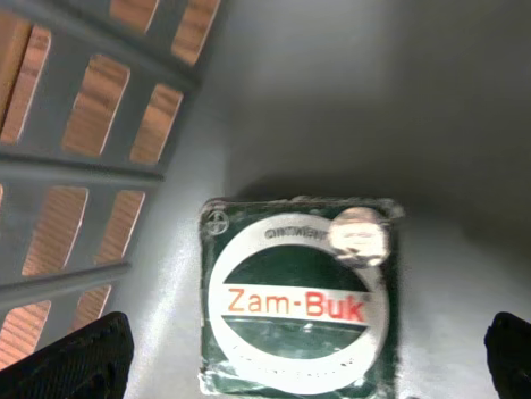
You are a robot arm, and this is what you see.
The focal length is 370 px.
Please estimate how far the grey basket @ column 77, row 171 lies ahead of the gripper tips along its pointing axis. 0.8 inches
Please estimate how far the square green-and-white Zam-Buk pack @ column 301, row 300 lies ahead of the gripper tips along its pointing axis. 0.5 inches
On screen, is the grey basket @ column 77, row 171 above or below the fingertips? above
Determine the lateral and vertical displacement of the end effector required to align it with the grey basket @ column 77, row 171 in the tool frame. left: 2.4 inches, up: 1.5 inches
